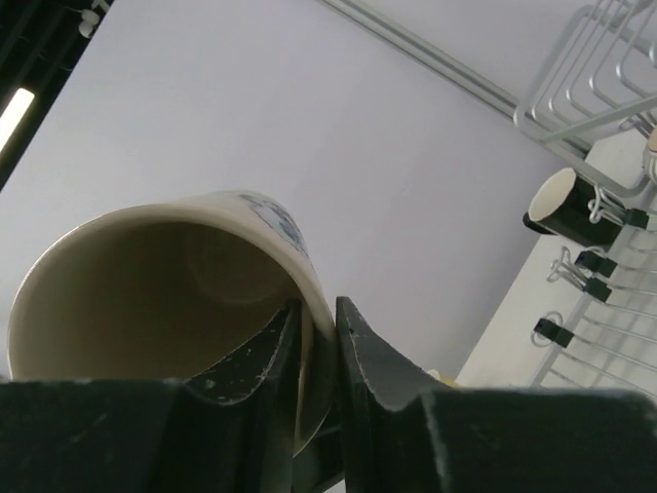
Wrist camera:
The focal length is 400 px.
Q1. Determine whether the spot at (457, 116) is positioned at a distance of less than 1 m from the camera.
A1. Yes.

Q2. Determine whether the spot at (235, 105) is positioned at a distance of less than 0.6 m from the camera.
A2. No.

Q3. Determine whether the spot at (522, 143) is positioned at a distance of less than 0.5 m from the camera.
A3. No.

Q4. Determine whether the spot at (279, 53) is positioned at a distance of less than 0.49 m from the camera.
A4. No.

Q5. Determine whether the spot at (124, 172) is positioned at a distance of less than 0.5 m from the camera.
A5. No.

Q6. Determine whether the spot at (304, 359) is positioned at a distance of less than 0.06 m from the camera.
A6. No.

